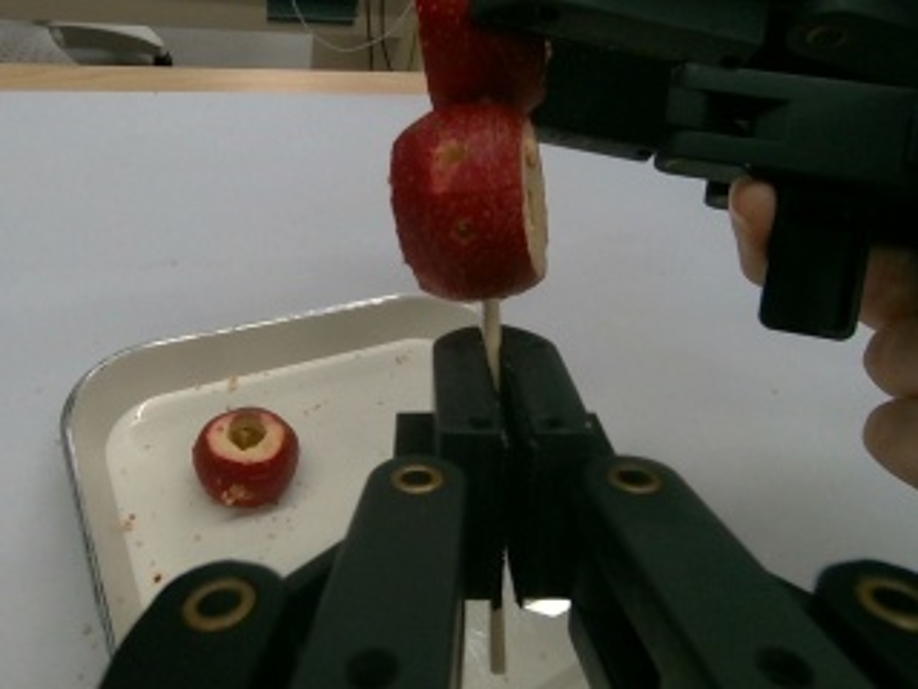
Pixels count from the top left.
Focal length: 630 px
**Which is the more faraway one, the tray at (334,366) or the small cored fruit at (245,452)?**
The tray

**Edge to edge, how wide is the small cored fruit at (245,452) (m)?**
0.028 m

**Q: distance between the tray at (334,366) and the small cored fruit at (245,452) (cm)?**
6.4 cm

